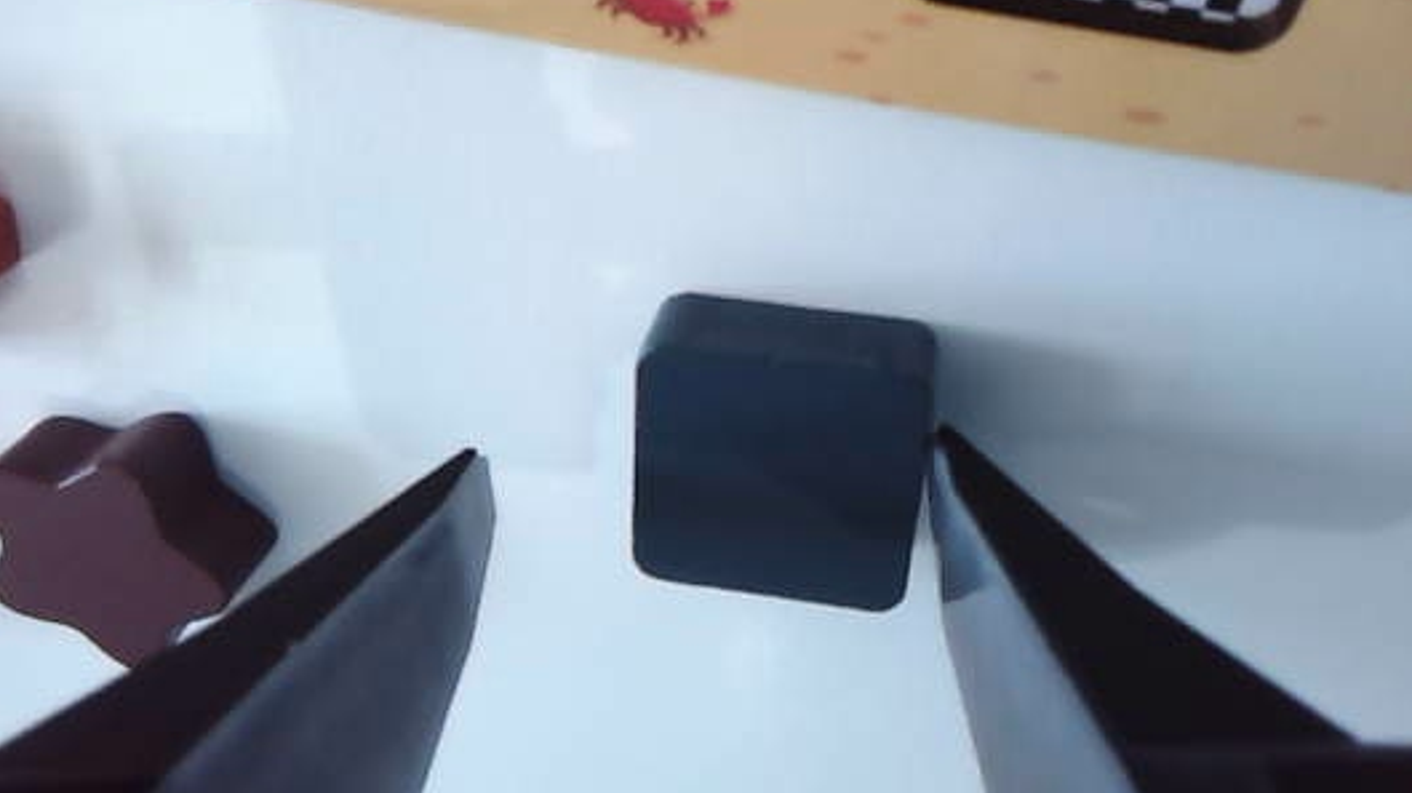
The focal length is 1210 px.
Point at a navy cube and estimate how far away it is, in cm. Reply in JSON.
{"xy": [783, 415], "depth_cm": 13.0}
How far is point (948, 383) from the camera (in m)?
0.141
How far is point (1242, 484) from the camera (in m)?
0.142
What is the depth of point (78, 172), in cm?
14.2
